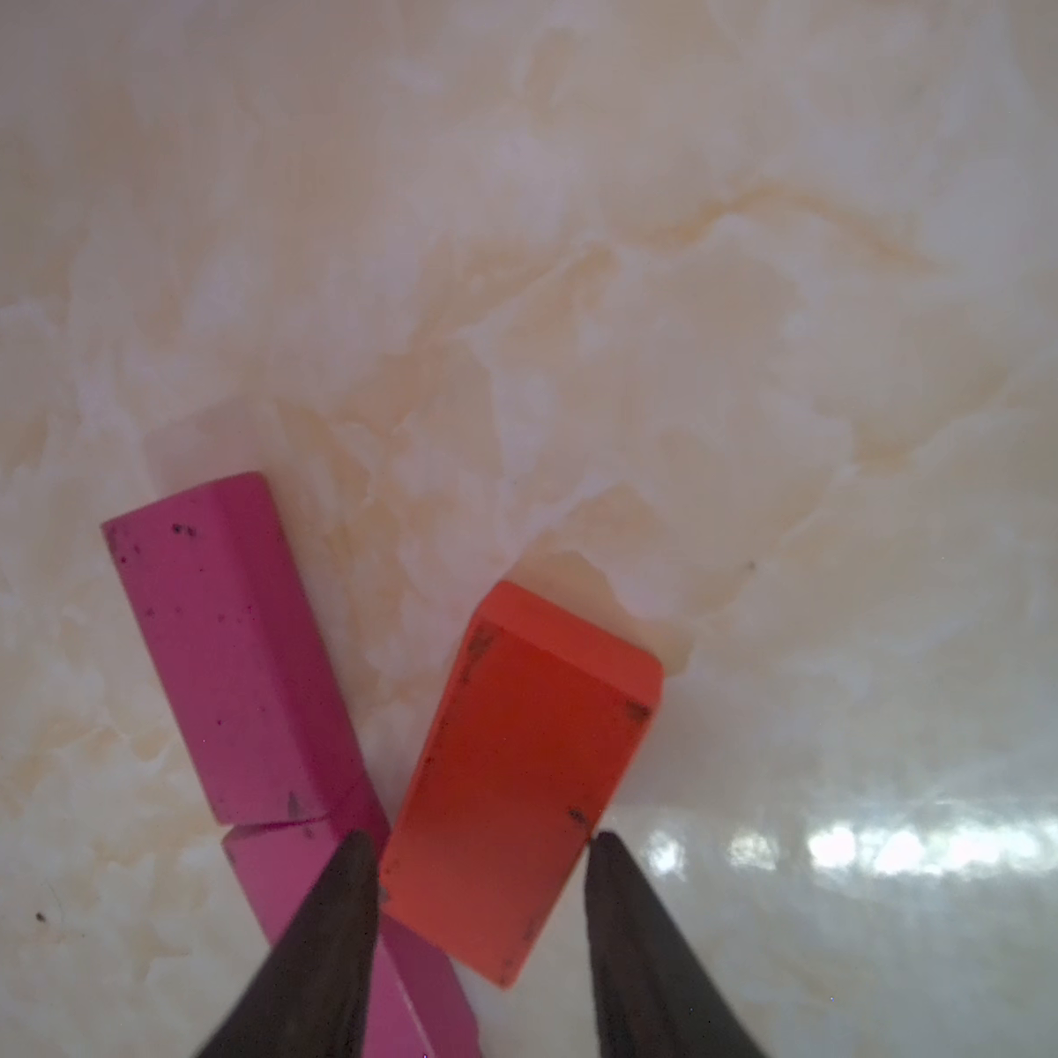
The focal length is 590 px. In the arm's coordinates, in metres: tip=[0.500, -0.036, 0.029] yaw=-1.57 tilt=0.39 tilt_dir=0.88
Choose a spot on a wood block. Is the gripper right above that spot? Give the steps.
Wood block: pixel (548, 703)
Going straight down, the gripper lands at: (482, 859)
Gap right in the picture ≈ 0.010 m
Gap up in the picture ≈ 0.027 m
Picture right, in the arm's axes = (cos(yaw), sin(yaw)) = (cos(-1.57), sin(-1.57)) = (0.001, -1.000)
Picture up, in the arm's axes = (-sin(yaw), cos(yaw)) = (1.000, 0.001)
Move = gap right · picture right + gap up · picture up = 0.010 · (0.001, -1.000) + 0.027 · (1.000, 0.001) = (0.027, -0.010) m
New position = tip + move = (0.500, -0.036) + (0.027, -0.010) = (0.527, -0.046) m
Length of the move = √(0.027² + (-0.010)²) = 0.029 m
Lined up (within 0.02 m)? 0.029 ≥ 0.02, so no
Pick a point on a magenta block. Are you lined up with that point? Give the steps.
Magenta block: pixel (202, 556)
Going straight down, the gripper lands at: (482, 859)
Gap right in the picture ≈ -0.052 m
Gap up in the picture ≈ 0.043 m
Picture right, in the arm's axes = (cos(yaw), sin(yaw)) = (cos(-1.57), sin(-1.57)) = (0.001, -1.000)
Picture up, in the arm's axes = (-sin(yaw), cos(yaw)) = (1.000, 0.001)
Move = gap right · picture right + gap up · picture up = -0.052 · (0.001, -1.000) + 0.043 · (1.000, 0.001) = (0.043, 0.052) m
New position = tip + move = (0.500, -0.036) + (0.043, 0.052) = (0.543, 0.016) m
Length of the move = √(0.043² + 0.052²) = 0.067 m
Lined up (within 0.02 m)? 0.067 ≥ 0.02, so no
